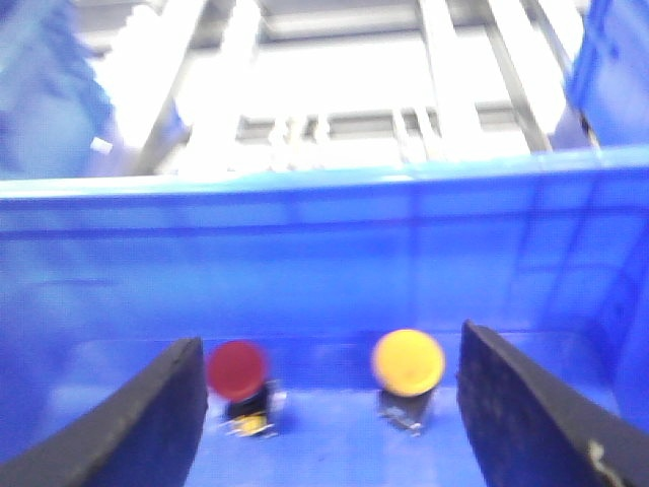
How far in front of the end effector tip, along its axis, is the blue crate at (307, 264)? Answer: 19.6 centimetres
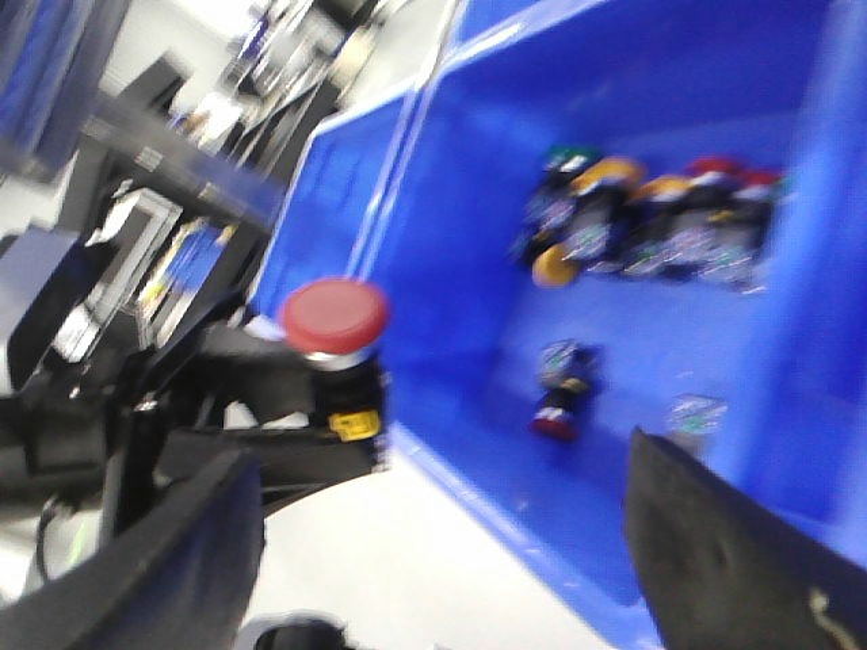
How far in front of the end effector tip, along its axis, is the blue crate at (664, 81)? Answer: 41.5 centimetres
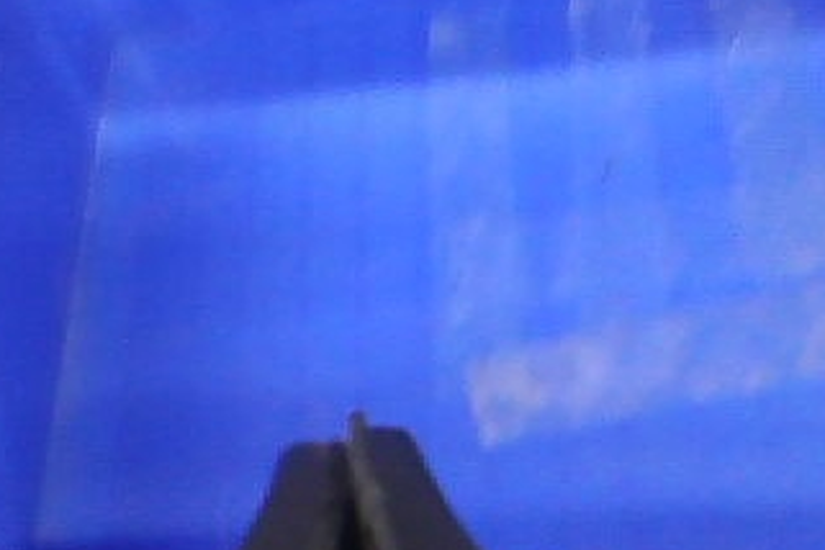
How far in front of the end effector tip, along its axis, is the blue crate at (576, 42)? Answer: 37.8 centimetres
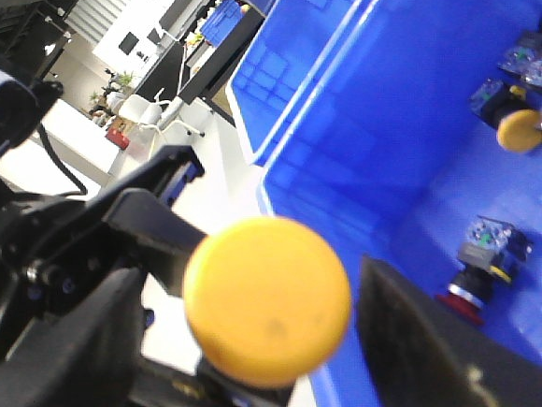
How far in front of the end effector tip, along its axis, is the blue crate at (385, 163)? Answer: 34.6 centimetres
